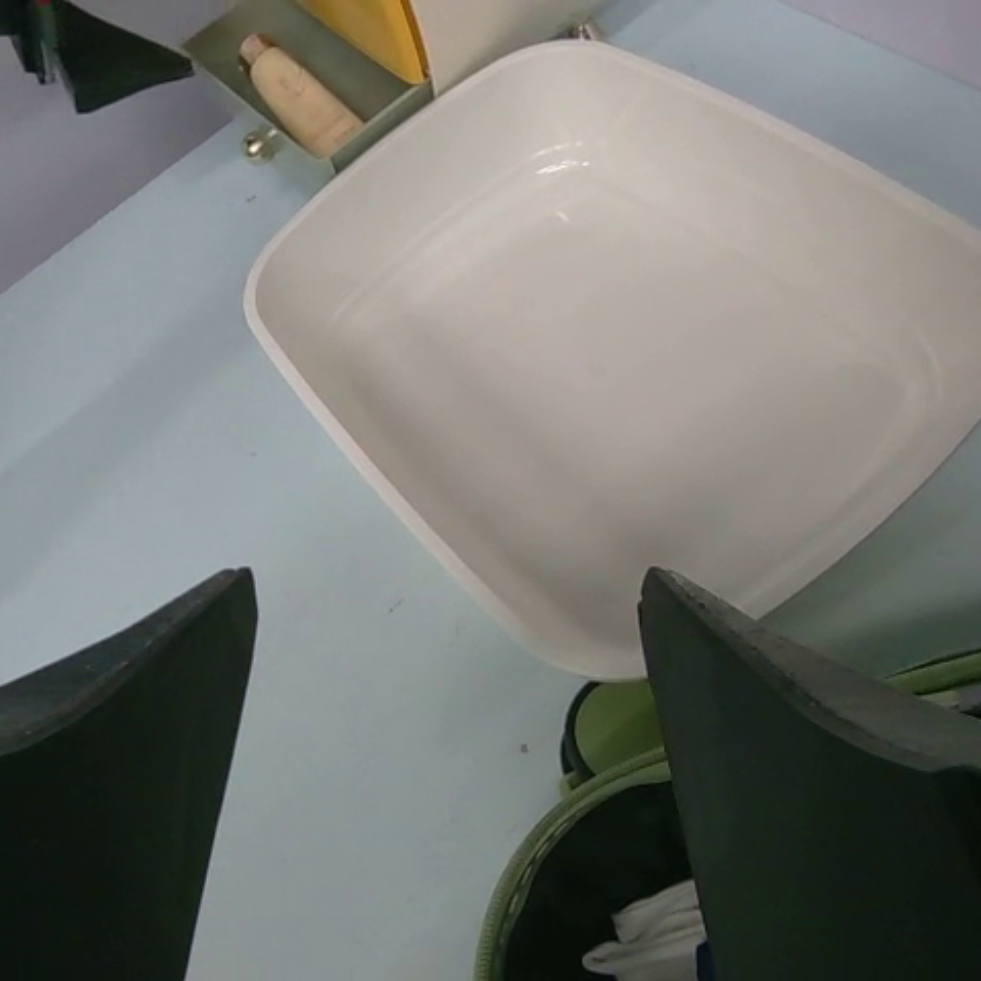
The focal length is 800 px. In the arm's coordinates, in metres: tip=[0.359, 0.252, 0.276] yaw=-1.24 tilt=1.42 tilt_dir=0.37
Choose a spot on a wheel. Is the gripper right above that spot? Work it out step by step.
Wheel: pixel (608, 726)
Where the gripper would land: (594, 783)
Gap right in the picture ≈ 0.008 m
Gap up in the picture ≈ 0.021 m
Picture right, in the arm's axes = (cos(yaw), sin(yaw)) = (cos(-1.24), sin(-1.24)) = (0.325, -0.946)
Picture up, in the arm's axes = (-sin(yaw), cos(yaw)) = (0.946, 0.325)
Move = gap right × picture right + gap up × picture up = 0.008 × (0.325, -0.946) + 0.021 × (0.946, 0.325) = (0.022, -0.001) m
New position = tip + move = (0.359, 0.252) + (0.022, -0.001) = (0.381, 0.251) m
Length of the move = √(0.022² + (-0.001)²) = 0.022 m
Lined up (within 0.02 m)? 0.022 ≥ 0.02, so no
